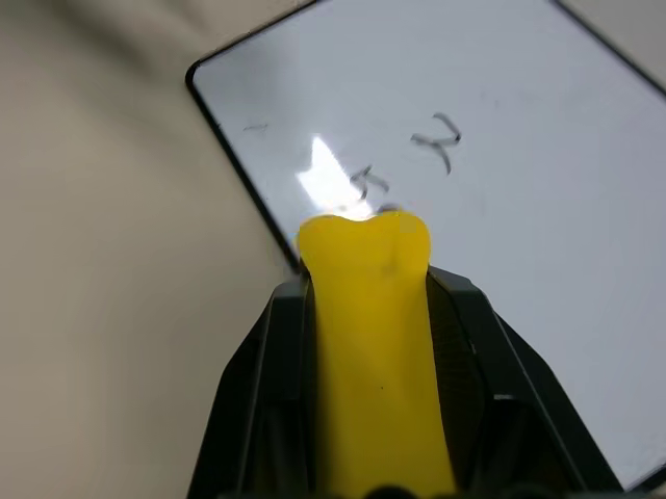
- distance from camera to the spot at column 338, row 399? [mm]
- 79 millimetres.
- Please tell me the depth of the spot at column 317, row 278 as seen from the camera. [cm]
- 9.3 centimetres.
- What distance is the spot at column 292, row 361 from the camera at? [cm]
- 6.4 centimetres.
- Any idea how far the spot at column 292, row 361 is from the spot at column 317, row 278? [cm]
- 3.1 centimetres.
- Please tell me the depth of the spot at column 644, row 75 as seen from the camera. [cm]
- 20.1 centimetres.
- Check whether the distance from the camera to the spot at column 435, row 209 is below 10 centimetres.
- No.
